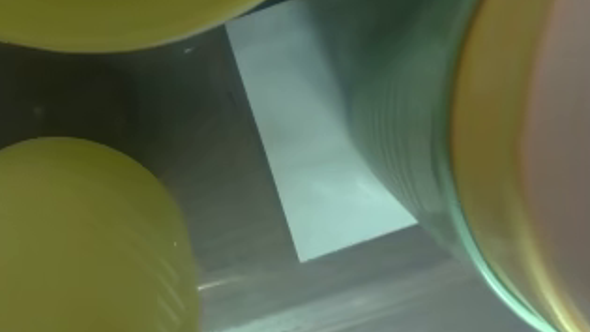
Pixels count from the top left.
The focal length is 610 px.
is pixel [396, 186] more distant from the lens than pixel [529, 66]
Return JSON.
Answer:
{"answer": true}
Need the closer of pixel [411, 30] and pixel [536, 98] to the camera. Return JSON.
Answer:
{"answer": "pixel [536, 98]"}
What is the distance between the camera and pixel [257, 32], in cm? Return JSON.
Answer:
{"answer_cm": 17.2}
how far apart pixel [529, 66] and pixel [257, 32]
Report lengths in cm. Return JSON.
Answer:
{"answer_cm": 10.7}
Say the depth of pixel [343, 60]. Report lengths in cm. Return JSON.
Answer:
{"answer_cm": 17.7}
